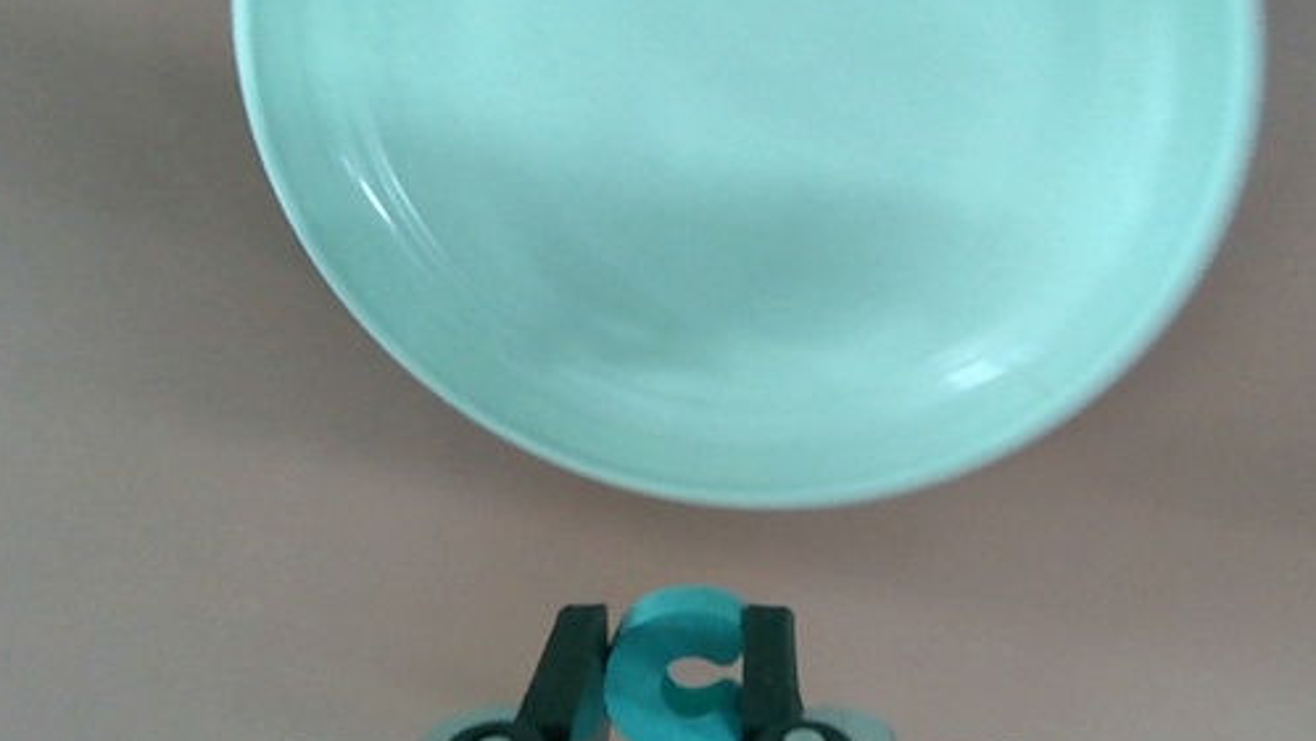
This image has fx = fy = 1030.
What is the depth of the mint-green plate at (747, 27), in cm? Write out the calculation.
Real span: about 19.6 cm
Opposite edges: (241, 69), (1259, 69)
Span in pixels = 1259 - 241 = 1018 px
Depth = focal length * real span / span in pixels = 1030 * 19.6 / 1018 = 19.8 cm
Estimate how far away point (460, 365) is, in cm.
24.6
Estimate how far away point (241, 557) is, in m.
0.328
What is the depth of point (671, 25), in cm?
21.3
